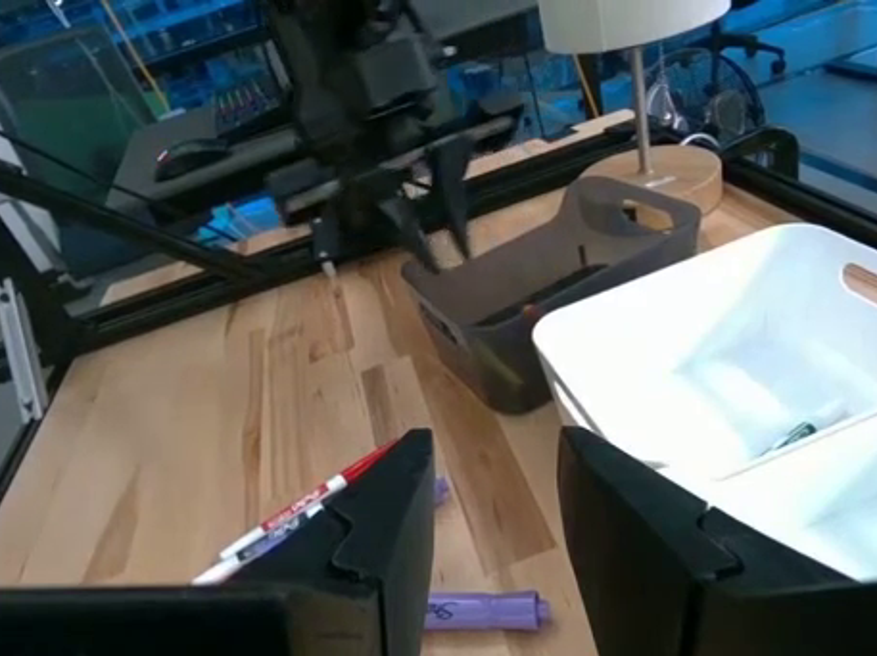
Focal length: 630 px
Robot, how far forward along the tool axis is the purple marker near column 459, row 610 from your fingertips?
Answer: 15.1 cm
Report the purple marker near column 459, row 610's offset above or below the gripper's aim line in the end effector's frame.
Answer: down: 17.9 cm
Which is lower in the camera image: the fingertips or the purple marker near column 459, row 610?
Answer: the purple marker near column 459, row 610
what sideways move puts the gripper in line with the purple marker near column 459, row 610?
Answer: left: 0.3 cm
